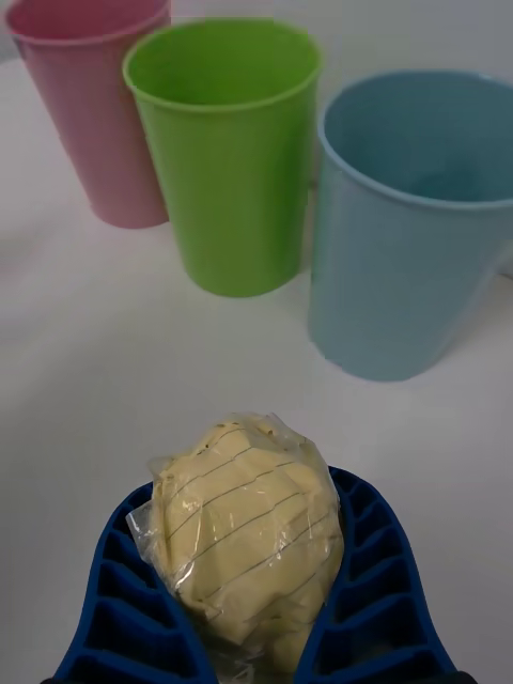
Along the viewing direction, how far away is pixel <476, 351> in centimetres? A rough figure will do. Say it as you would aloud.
Forty-four centimetres

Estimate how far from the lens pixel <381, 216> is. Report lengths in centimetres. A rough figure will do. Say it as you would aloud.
Twenty-six centimetres

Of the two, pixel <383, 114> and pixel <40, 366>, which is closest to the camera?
Pixel <383, 114>

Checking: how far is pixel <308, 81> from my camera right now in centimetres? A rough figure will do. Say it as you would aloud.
Thirty-one centimetres

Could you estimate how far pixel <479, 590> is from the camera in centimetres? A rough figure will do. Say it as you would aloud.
Thirty-two centimetres

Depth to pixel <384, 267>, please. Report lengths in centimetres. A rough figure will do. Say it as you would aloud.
Twenty-nine centimetres

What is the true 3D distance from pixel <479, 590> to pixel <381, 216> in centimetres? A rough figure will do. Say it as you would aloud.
Twenty-nine centimetres

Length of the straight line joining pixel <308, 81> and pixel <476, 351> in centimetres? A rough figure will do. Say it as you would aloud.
Thirty-one centimetres

